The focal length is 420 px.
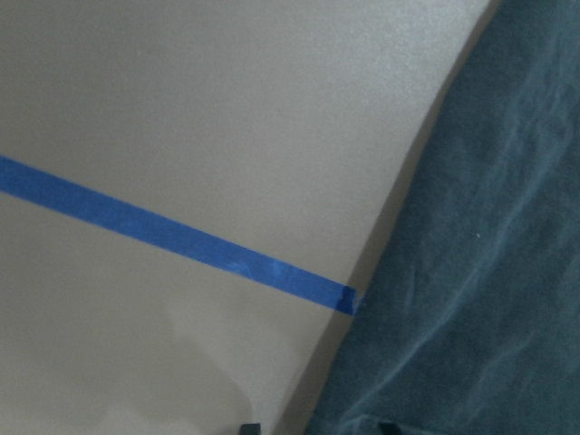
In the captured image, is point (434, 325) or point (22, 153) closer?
point (22, 153)

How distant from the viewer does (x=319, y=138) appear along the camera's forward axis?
0.504ft

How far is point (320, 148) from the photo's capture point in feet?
0.51

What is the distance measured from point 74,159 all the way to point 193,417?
0.309 ft

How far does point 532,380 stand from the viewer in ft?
0.64

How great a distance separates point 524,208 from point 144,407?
0.17 meters

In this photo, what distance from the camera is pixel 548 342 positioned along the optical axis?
0.20 meters

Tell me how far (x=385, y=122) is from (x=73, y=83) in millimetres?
108

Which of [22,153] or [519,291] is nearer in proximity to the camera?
[22,153]

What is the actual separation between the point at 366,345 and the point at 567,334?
109 mm

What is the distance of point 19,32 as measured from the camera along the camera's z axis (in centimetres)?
12.1

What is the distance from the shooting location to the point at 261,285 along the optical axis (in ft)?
0.49

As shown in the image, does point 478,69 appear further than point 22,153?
Yes

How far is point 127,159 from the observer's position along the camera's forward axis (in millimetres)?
133

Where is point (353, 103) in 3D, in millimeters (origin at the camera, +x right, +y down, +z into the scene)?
(24, -43, 157)

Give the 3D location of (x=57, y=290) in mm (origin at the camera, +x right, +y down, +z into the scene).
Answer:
(-72, 22, 129)

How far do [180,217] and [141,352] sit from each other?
0.152ft

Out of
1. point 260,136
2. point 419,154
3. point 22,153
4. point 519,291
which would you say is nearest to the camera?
point 22,153

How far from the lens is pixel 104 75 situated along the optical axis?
0.424ft

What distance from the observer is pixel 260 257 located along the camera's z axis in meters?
0.15

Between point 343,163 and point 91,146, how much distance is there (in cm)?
8.6

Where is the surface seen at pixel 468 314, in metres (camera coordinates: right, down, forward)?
(0.077, 0.041, 0.183)

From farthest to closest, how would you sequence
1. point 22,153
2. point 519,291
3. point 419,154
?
point 519,291 → point 419,154 → point 22,153
